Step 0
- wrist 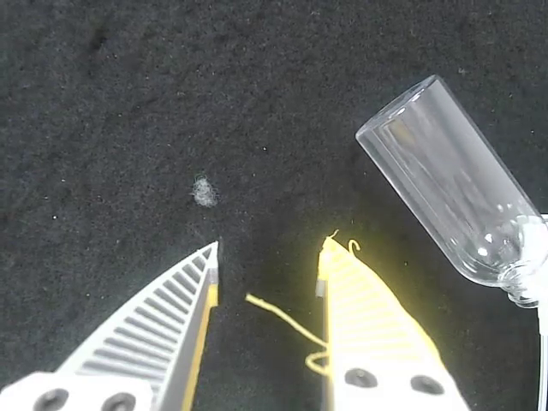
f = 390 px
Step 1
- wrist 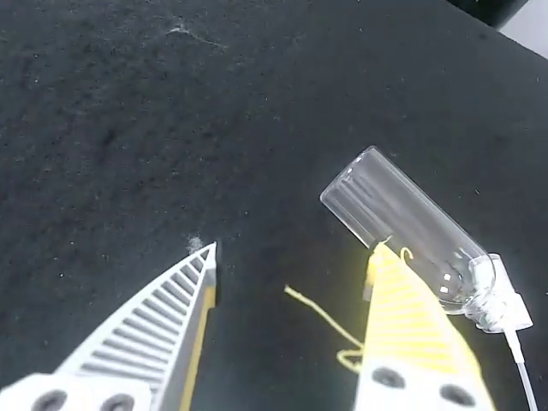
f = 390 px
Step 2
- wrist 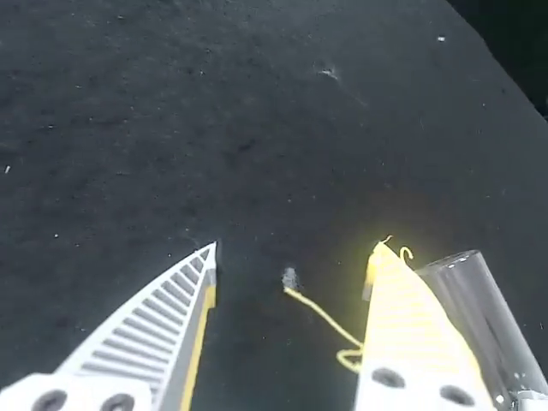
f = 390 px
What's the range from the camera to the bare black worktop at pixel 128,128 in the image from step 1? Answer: Its depth is about 213 mm.
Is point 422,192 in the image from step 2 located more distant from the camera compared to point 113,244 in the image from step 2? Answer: yes
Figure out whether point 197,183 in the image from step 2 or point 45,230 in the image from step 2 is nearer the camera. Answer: Point 45,230 in the image from step 2 is closer.
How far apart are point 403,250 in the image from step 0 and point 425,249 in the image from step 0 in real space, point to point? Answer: The distance is about 11 mm.
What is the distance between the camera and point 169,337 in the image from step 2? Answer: Looks like 91 mm.
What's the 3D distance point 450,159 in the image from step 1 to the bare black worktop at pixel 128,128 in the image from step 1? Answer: Looks like 212 mm.
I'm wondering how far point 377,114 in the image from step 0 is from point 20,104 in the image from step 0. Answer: Just about 153 mm.
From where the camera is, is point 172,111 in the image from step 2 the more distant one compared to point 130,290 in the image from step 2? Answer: yes
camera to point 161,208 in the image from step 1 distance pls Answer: Point 161,208 in the image from step 1 sits about 197 mm away.
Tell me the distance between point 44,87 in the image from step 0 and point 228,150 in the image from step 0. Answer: Roughly 79 mm in a straight line.
